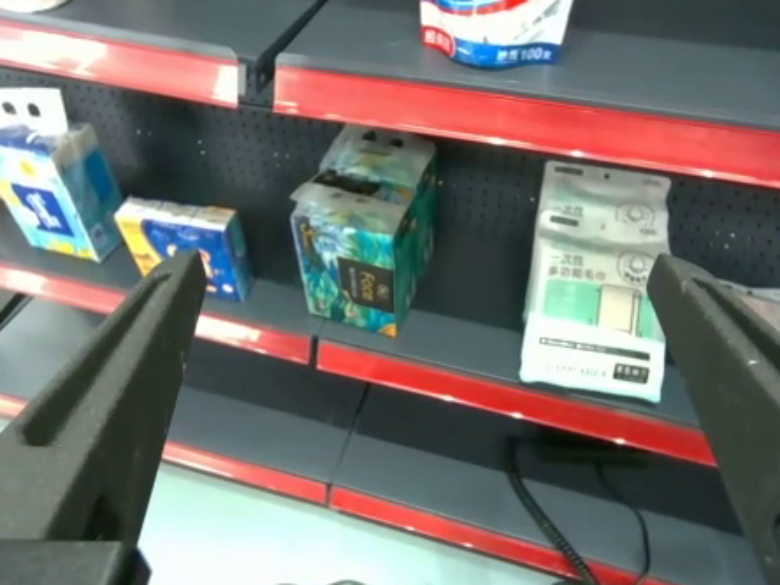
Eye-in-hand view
How far off is the teal box at pixel x=50, y=171 from whoever took this picture? Use inches. Return JSON. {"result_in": 29.6}
Before I do anything, I need to know how wide the teal box at pixel x=50, y=171 is. Use inches. Return JSON. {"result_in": 6.2}
